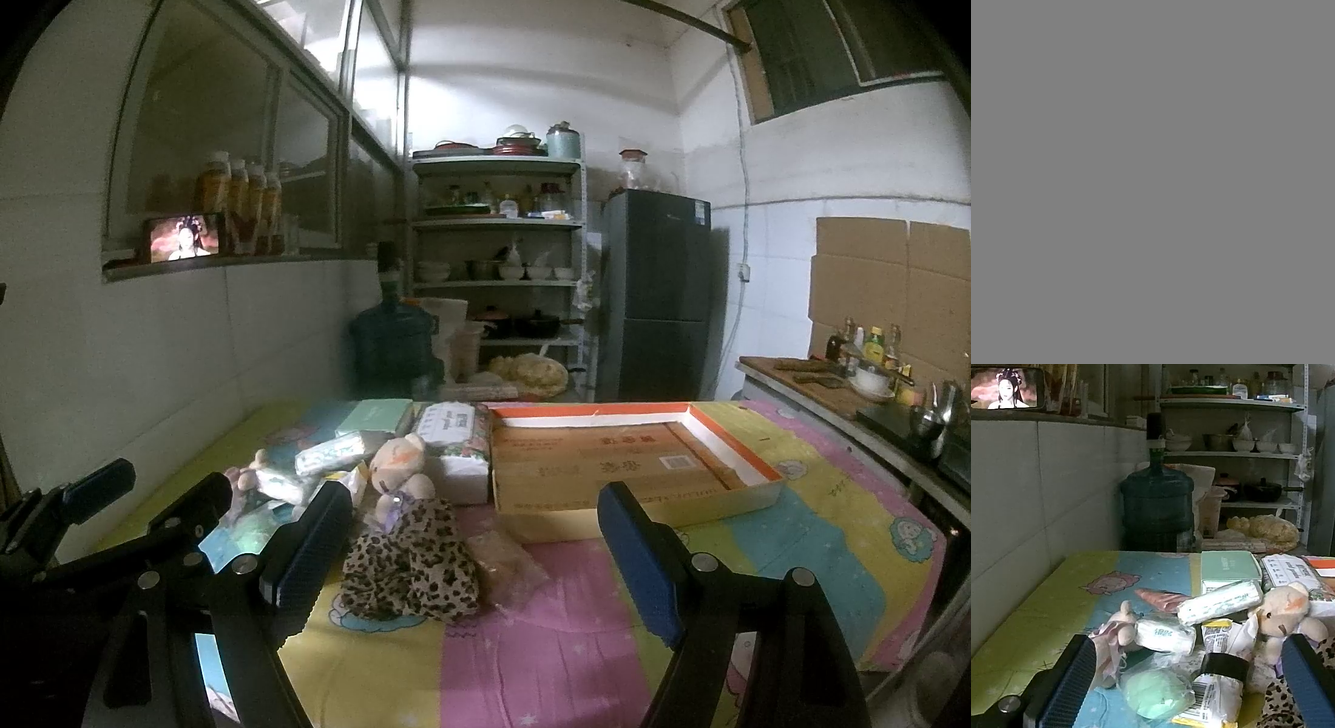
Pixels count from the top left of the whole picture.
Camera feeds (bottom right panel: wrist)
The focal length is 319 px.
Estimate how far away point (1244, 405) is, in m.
1.914
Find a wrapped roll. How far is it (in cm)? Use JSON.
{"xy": [1220, 603], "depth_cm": 28.8}
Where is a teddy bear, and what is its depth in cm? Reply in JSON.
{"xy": [1284, 610], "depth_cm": 27.2}
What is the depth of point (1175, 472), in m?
1.111
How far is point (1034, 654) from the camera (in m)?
0.305
